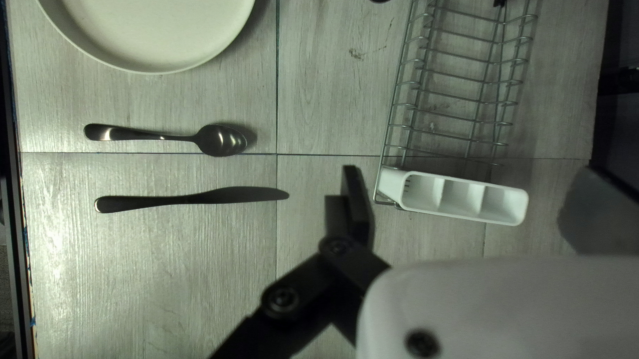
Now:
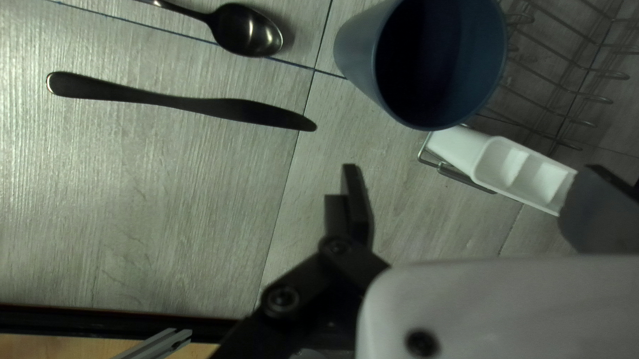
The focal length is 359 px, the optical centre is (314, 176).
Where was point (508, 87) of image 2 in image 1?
[432, 131]
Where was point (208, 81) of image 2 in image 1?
[202, 179]
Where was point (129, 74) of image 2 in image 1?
[148, 187]
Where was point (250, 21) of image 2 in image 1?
[219, 133]
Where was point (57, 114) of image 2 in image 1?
[103, 226]
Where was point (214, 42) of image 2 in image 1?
[201, 152]
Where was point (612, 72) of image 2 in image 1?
[517, 99]
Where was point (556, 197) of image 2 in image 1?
[490, 208]
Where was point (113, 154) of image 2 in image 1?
[144, 247]
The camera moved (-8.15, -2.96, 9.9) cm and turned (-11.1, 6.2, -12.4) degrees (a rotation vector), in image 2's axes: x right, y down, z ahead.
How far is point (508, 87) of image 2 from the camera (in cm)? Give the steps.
In image 1: (432, 131)
Lens distortion: small
Corrected for the turn = (432, 131) rotated by (11.1, -6.2, 12.4) degrees = (408, 84)
Disparity in x = 408 - 508 = -100 px
Pixels from centre = 408 - 314 = 94 px
Depth = (focal length * move right - pixels from centre * move ahead) / disparity = (359 * (-8.15) - 94 * 9.9) / (-100) = (-2925.85 - 930.6) / (-100) = -3856.45 / (-100) = 38.6 cm
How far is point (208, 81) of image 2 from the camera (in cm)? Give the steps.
In image 1: (202, 179)
Lens distortion: small
Corrected for the turn = (202, 179) rotated by (11.1, -6.2, 12.4) degrees = (164, 77)
Disparity in x = 164 - 208 = -44 px
Pixels from centre = 164 - 314 = -150 px
Depth = (focal length * move right - pixels from centre * move ahead) / disparity = (359 * (-8.15) - (-150) * 9.9) / (-44) = (-2925.85 - (-1485)) / (-44) = -1440.85 / (-44) = 32.7 cm
